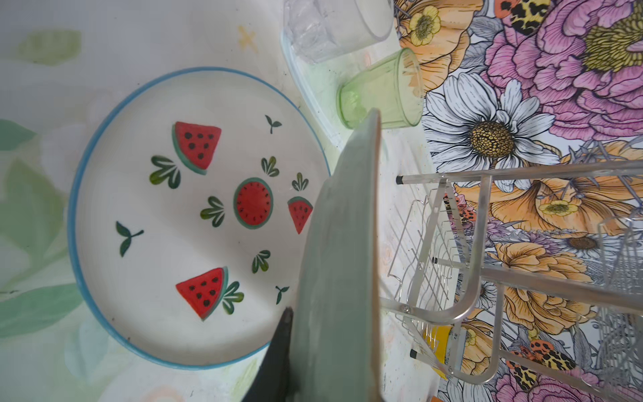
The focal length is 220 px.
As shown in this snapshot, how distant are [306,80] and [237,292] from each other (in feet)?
0.733

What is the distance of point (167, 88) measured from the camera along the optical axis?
14.1cm

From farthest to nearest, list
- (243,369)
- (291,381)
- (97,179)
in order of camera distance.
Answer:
(243,369), (97,179), (291,381)

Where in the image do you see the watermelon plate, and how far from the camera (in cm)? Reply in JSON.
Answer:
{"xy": [194, 215], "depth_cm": 16.1}

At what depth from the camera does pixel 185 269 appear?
0.508 ft

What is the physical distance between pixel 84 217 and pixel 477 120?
657 mm

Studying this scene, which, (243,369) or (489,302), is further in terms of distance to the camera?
(489,302)

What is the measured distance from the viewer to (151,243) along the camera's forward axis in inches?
5.53

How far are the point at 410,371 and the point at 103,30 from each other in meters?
0.702

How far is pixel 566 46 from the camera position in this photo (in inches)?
14.62

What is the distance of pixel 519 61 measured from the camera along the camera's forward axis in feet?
1.347

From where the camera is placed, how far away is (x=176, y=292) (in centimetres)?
15.0

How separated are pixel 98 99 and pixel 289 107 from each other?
136 millimetres

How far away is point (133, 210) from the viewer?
13.4cm

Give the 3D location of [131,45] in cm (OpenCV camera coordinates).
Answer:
(-12.2, -9.2, 15.1)

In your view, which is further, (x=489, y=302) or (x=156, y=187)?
(x=489, y=302)

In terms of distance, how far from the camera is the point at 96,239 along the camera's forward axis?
119 mm

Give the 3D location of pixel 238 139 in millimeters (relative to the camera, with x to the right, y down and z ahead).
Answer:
(-62, -42, 186)
